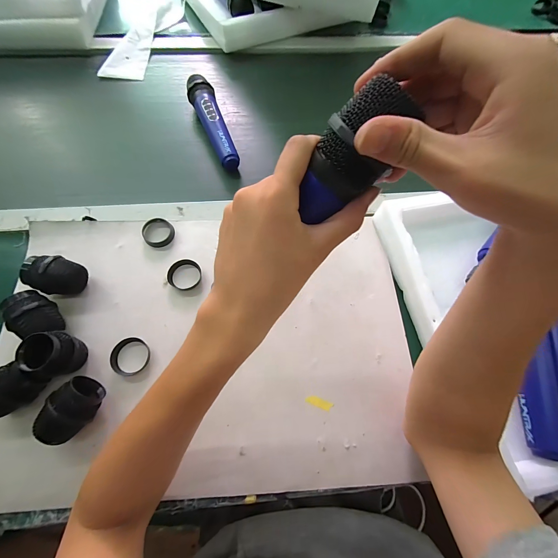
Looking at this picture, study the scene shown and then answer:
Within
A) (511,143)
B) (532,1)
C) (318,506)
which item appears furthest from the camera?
(532,1)

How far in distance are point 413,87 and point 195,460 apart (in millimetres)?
385

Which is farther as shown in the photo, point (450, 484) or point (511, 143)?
point (450, 484)

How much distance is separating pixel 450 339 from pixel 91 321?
0.398m

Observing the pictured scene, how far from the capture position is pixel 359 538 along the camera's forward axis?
0.355 m

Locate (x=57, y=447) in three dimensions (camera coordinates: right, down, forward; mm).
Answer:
(-241, 183, 293)

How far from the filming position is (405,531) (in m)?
0.375

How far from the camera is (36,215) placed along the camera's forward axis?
40.4 cm

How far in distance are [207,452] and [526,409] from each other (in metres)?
0.350

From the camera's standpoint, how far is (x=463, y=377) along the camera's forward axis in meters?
0.208

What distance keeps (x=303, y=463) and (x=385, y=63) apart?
35.7cm

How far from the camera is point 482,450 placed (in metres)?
0.243

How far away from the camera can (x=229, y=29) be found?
1.778 ft

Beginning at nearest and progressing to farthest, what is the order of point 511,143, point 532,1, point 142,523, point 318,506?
point 511,143
point 142,523
point 318,506
point 532,1

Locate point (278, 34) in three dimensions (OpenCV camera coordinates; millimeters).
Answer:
(0, -516, 569)

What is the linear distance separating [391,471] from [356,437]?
0.047 m

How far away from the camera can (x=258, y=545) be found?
331 mm

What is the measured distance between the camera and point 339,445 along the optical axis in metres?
0.306

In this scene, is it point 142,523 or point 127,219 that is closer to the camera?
point 142,523

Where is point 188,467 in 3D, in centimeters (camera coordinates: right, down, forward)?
(-9.9, 20.6, 29.5)

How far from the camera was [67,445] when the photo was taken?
0.301 m

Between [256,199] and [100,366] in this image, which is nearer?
[256,199]

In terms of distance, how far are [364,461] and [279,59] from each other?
0.785 meters
